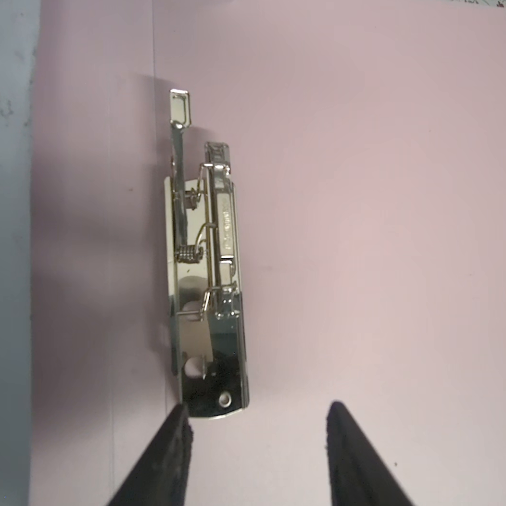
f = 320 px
1. After mirroring the image left-to-right, which would appear higher, the metal clip or the pale pink folder?
the pale pink folder
2. From the camera's view, which side of the pale pink folder faces away from the metal clip, left or right, so a sideways reach there won't hit the metal clip?
right
3. In a per-half count of items, which half's total, left or right, does the pale pink folder add to?
right
4. In standard image coordinates, where y grows downward, which of the metal clip or the pale pink folder has the smaller y value?
the pale pink folder
